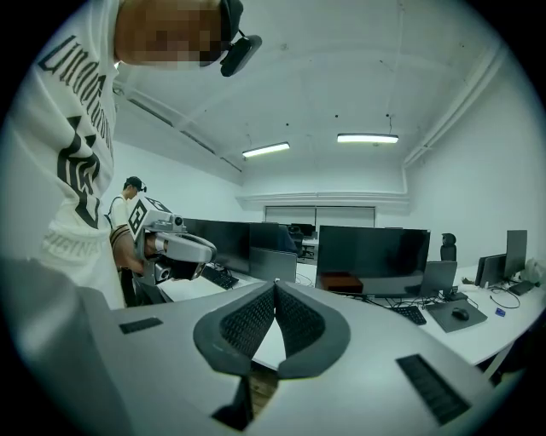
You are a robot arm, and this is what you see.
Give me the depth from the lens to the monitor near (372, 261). 544 mm
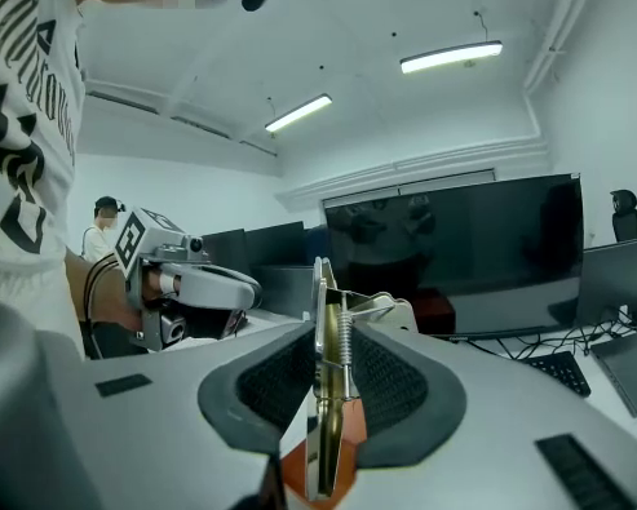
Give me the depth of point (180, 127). 2634 mm
